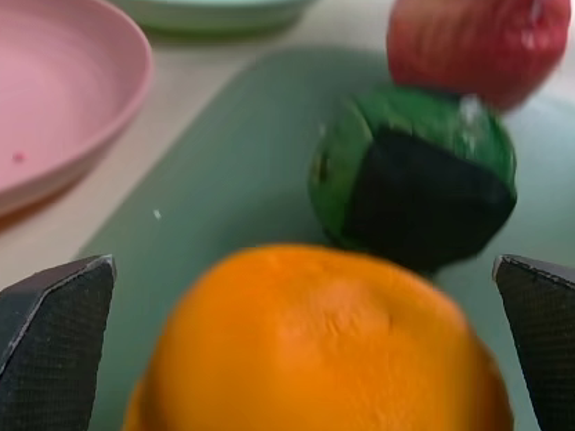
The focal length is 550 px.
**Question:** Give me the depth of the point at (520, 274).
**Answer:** The distance from the camera to the point at (520, 274) is 92 millimetres.

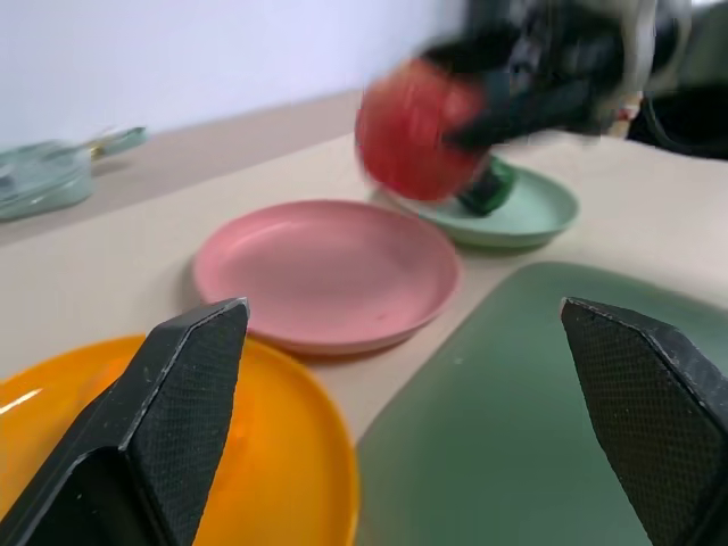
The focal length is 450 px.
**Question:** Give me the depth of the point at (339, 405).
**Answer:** The distance from the camera to the point at (339, 405) is 247 millimetres.

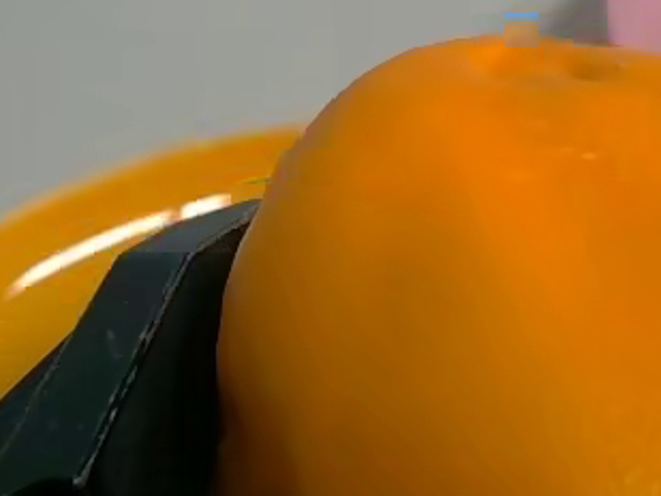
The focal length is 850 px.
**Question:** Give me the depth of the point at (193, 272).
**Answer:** The distance from the camera to the point at (193, 272) is 76 millimetres.

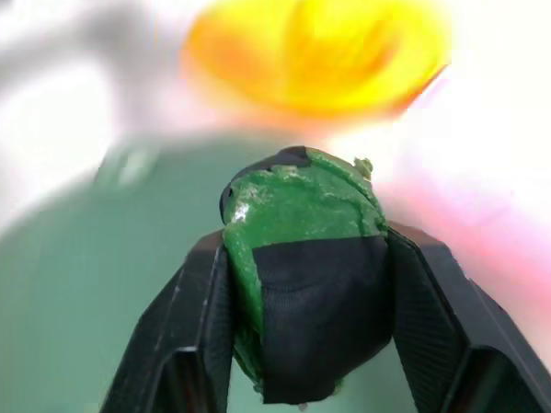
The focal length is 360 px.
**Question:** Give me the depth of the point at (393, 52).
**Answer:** The distance from the camera to the point at (393, 52) is 271 millimetres.

